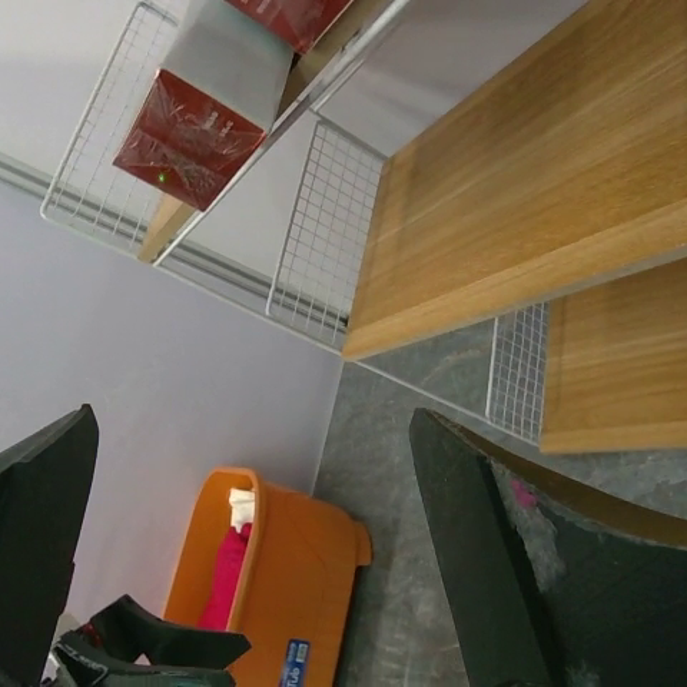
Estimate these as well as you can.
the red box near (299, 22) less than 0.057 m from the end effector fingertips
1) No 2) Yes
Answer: 1)
